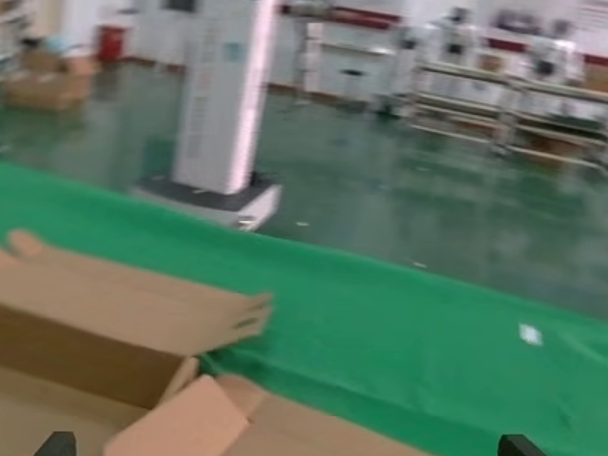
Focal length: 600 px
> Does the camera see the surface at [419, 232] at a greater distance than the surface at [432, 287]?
yes
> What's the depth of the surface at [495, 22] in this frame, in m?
approx. 6.169 m
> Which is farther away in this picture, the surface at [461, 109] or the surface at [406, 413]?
the surface at [461, 109]
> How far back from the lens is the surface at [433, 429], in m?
approx. 0.504 m
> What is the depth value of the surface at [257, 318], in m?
approx. 0.535 m
